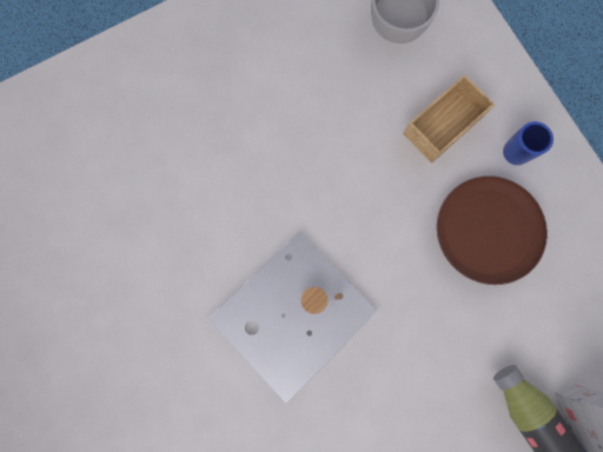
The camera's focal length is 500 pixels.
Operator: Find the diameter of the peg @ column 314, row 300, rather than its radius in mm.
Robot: Around 31 mm.
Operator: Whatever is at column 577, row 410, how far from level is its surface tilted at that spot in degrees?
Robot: Around 90 degrees.
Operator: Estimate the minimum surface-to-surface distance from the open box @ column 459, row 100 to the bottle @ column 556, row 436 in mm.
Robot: Around 257 mm.
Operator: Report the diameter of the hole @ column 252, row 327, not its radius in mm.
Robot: Around 17 mm.
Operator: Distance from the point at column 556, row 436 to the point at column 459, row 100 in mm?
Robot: Around 408 mm.
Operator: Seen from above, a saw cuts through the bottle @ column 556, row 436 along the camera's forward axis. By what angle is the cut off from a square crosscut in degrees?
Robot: Around 57 degrees.
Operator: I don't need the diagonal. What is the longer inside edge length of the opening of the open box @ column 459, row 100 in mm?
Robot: Around 89 mm.
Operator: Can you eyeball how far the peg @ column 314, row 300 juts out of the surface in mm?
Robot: Around 28 mm.
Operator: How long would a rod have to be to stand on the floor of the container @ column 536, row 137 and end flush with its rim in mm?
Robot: Around 51 mm.
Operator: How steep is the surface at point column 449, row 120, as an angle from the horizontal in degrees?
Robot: Around 0 degrees.
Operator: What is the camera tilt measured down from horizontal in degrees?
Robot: Around 81 degrees.
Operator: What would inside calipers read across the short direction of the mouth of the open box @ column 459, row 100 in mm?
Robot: Around 47 mm.
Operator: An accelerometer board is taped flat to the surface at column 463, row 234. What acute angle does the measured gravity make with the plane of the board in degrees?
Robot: Around 90 degrees.
